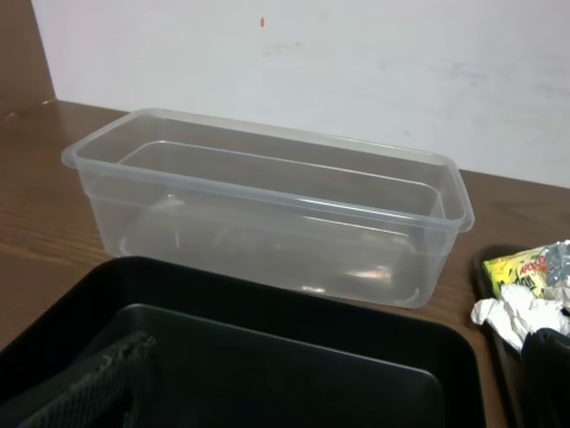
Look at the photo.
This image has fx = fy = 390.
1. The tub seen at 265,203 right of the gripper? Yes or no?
no
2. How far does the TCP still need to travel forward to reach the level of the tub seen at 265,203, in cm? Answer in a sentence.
Counting only the direction the gripper points, the tub seen at 265,203 is ahead of the jaw tips by 20.6 centimetres.
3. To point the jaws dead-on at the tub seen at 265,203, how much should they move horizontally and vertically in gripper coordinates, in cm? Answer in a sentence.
To center the tub seen at 265,203 on the tool axis, the gripper moves 5.9 centimetres to the left and 5.4 centimetres down.
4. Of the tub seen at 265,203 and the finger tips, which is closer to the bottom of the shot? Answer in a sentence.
The finger tips are nearer the bottom of the shot than the tub seen at 265,203.
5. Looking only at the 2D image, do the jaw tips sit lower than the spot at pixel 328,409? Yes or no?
No.
